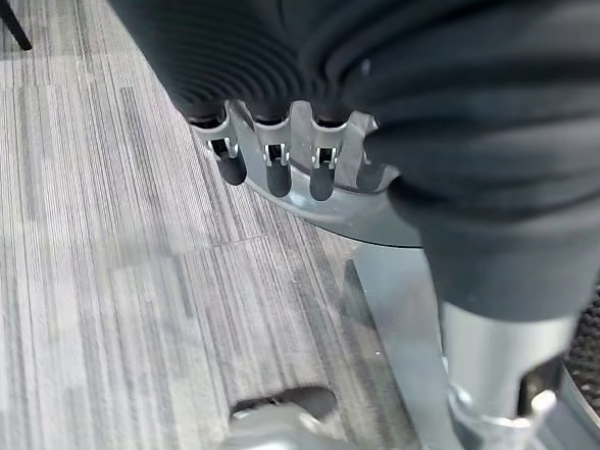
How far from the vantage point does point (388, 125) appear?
0.213 feet

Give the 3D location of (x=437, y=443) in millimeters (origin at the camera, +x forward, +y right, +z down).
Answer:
(476, 212, 338)

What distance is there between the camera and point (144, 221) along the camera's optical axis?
0.626 m

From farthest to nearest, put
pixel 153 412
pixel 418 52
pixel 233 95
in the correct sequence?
pixel 153 412, pixel 233 95, pixel 418 52

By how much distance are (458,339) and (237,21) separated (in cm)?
7.9

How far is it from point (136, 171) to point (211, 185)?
148 millimetres

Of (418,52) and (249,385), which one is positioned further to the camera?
(249,385)

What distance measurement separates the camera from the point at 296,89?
83 mm

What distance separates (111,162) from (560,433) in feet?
2.617

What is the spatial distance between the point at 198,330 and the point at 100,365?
160mm

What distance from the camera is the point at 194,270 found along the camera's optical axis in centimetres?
60.6

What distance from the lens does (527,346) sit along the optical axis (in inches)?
2.26

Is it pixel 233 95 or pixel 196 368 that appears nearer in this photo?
pixel 233 95

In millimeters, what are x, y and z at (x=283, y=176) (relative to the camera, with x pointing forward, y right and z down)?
(193, -10, -29)

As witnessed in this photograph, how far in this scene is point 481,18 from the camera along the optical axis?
44 millimetres

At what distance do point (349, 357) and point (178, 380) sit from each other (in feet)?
0.988

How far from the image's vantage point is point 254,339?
1.898 ft

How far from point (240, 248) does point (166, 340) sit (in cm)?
20.6

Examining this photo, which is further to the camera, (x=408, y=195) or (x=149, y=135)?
(x=149, y=135)

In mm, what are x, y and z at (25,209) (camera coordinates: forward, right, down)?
(598, -500, -27)

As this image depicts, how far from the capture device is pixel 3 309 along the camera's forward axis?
53.5 cm

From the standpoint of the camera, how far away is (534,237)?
4.9 centimetres

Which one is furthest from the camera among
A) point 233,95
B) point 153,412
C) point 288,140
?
point 153,412
